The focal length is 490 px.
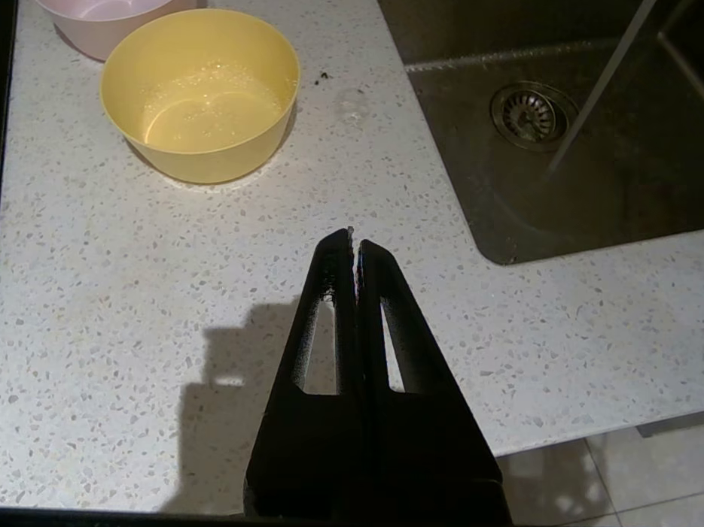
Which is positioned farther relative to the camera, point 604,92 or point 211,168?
point 604,92

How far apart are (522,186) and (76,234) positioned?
1.647 ft

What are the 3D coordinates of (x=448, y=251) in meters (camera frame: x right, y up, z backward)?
(0.056, 0.007, -0.298)

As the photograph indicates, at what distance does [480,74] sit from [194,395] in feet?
1.99

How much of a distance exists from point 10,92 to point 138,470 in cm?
28.1

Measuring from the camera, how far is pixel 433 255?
0.30m

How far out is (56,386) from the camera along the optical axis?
0.795 ft

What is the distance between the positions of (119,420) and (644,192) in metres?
0.61

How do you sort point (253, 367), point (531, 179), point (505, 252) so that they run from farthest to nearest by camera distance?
point (531, 179), point (505, 252), point (253, 367)

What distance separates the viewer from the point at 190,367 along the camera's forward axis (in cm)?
25.4

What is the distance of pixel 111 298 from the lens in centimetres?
26.6

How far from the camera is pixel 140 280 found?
272 mm

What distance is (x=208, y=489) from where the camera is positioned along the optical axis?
0.23 meters

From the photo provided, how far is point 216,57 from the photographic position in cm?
33.2

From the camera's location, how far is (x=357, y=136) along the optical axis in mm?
336

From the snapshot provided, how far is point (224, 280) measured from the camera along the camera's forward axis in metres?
0.28

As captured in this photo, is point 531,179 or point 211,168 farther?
point 531,179

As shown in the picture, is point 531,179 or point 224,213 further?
point 531,179

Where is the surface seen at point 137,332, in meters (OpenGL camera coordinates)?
(-0.119, -0.038, -0.259)

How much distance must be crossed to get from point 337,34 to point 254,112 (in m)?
0.11

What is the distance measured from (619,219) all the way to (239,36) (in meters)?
0.48

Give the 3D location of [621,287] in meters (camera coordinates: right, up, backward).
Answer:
(0.154, -0.014, -0.298)

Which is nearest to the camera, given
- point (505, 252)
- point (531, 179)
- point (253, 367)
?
point (253, 367)
